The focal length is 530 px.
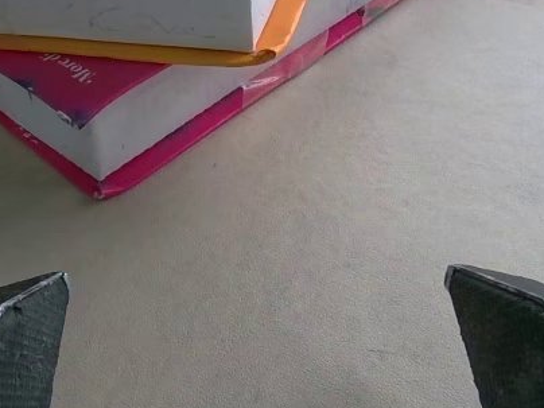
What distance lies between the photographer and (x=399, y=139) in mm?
181

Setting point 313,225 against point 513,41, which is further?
point 513,41

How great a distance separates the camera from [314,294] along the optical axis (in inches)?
5.29

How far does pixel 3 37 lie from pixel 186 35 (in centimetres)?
6.6

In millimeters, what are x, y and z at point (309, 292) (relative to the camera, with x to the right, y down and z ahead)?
(9, 22, 135)

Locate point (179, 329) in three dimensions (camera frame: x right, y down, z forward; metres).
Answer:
(-0.022, 0.030, 0.125)

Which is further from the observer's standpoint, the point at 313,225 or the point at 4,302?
the point at 313,225

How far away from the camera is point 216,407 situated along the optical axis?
0.112 metres

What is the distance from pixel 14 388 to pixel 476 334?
75mm

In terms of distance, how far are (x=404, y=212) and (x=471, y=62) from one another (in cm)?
9.1

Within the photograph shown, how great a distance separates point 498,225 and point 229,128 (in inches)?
3.48

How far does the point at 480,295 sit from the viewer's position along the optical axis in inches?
3.63

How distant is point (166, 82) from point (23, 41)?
0.050 m

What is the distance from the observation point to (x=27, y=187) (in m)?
0.160

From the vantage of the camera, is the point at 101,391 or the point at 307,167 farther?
the point at 307,167

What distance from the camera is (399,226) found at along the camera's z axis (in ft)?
0.499

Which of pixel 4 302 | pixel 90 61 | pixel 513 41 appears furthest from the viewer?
pixel 513 41

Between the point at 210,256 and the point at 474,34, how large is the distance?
0.160 meters

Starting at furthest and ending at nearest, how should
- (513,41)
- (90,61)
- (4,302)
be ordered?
(513,41), (90,61), (4,302)

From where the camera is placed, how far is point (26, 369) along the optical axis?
74mm

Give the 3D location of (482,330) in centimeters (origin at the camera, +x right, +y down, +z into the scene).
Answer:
(3.4, 2.1, 9.0)

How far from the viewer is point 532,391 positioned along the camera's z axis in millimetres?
78

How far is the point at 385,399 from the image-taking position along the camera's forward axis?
0.115 m
